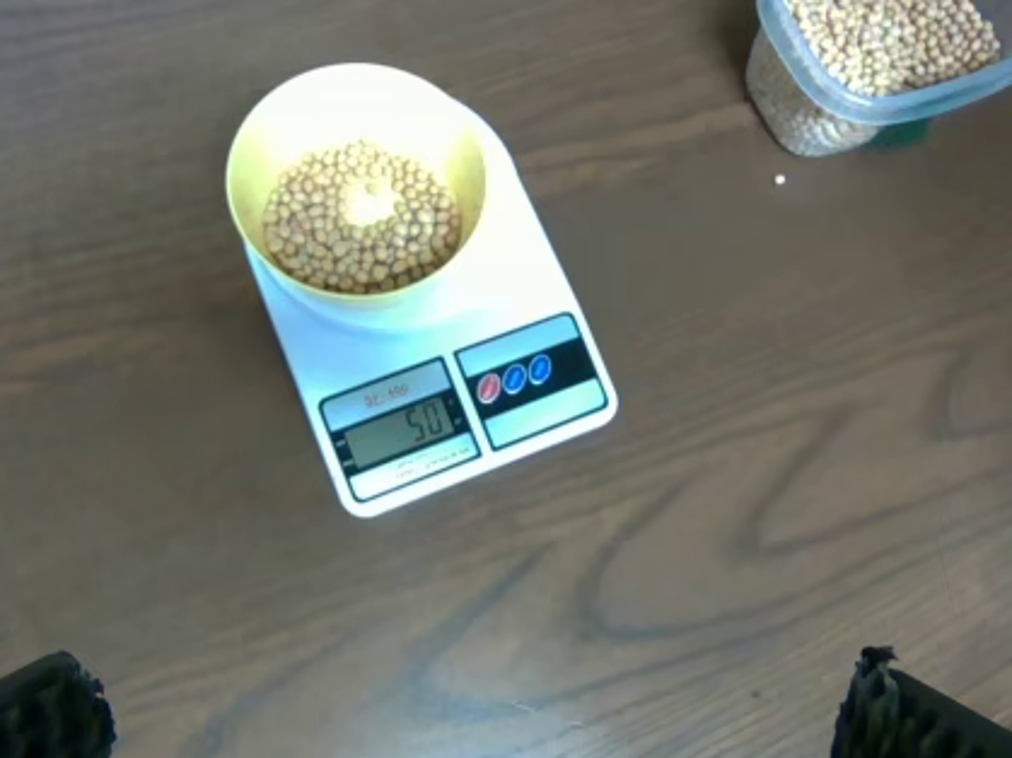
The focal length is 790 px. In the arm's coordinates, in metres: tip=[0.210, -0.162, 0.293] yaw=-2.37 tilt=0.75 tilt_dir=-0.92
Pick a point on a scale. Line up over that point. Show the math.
Scale: pixel (455, 382)
Spot straight below the gripper: (409, 680)
Offset right in the image ≈ 0.018 m
Offset up in the image ≈ 0.145 m
Image right, in the arm's axes = (cos(yaw), sin(yaw)) = (cos(-2.37), sin(-2.37)) = (-0.717, -0.697)
Image up, in the arm's axes = (-sin(yaw), cos(yaw)) = (0.697, -0.717)
Move = offset right × image right + offset up × image up = 0.018 × (-0.717, -0.697) + 0.145 × (0.697, -0.717) = (0.088, -0.117) m
Target = tip + move = (0.210, -0.162) + (0.088, -0.117) = (0.298, -0.279) m
Distance to move = √(0.088² + (-0.117)²) = 0.146 m
Lined up before moving (within 0.02 m)? 0.146 ≥ 0.02, so no
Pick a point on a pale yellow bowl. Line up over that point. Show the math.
Pale yellow bowl: pixel (346, 105)
Spot straight below the gripper: (409, 680)
Offset right in the image ≈ -0.041 m
Offset up in the image ≈ 0.266 m
Image right, in the arm's axes = (cos(yaw), sin(yaw)) = (cos(-2.37), sin(-2.37)) = (-0.717, -0.697)
Image up, in the arm's axes = (-sin(yaw), cos(yaw)) = (0.697, -0.717)
Move = offset right × image right + offset up × image up = -0.041 × (-0.717, -0.697) + 0.266 × (0.697, -0.717) = (0.215, -0.162) m
Target = tip + move = (0.210, -0.162) + (0.215, -0.162) = (0.425, -0.324) m
Distance to move = √(0.215² + (-0.162)²) = 0.269 m
Lined up before moving (within 0.02 m)? 0.269 ≥ 0.02, so no
